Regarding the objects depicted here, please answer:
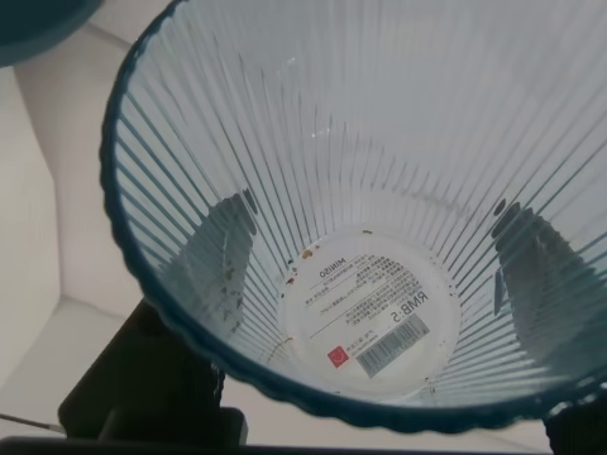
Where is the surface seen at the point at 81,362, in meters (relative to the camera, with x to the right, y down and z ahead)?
(-0.283, 0.173, 0.545)

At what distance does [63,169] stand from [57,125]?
56mm

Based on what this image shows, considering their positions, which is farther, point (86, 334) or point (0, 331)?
point (86, 334)

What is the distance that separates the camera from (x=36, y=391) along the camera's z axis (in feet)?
1.69

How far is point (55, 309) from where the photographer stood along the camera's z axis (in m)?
0.56

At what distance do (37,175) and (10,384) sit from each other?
305 millimetres

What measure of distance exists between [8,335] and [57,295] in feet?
0.33

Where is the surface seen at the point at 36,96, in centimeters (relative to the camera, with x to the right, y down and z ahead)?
(-18.1, -8.9, 29.3)

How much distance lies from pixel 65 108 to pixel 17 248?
0.16 m

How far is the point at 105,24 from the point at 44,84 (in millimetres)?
71

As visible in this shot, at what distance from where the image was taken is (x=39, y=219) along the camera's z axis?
40.3 centimetres

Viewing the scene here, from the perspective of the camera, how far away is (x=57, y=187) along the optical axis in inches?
15.12

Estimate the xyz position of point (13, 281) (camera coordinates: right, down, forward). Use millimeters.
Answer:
(-273, 51, 408)

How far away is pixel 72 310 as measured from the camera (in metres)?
0.56

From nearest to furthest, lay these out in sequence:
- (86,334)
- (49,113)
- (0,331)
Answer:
(49,113)
(0,331)
(86,334)

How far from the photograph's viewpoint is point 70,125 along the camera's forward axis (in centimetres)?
31.1

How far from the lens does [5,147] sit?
0.29 meters

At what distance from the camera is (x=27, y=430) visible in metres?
0.49

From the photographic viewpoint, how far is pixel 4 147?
29.2 centimetres

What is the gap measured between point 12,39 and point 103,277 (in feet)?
1.47

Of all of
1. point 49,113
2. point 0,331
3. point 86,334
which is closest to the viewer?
point 49,113
